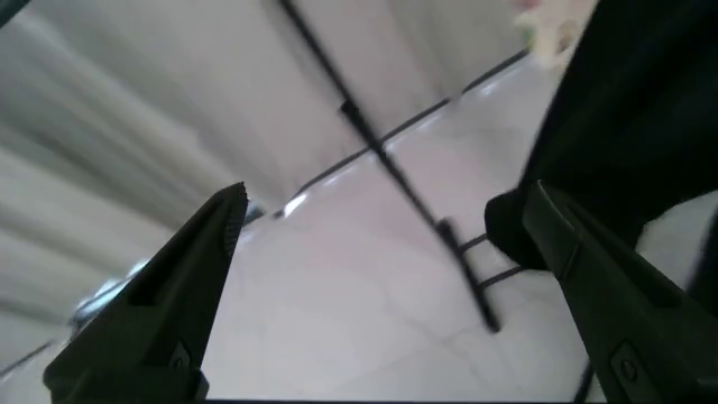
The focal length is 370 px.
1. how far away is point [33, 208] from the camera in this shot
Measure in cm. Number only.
152.1
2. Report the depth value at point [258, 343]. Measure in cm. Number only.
140.2
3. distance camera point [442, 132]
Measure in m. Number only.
1.540
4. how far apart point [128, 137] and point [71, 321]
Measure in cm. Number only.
136.4
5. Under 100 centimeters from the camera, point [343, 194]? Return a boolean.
False
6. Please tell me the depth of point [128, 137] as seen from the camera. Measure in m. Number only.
1.324
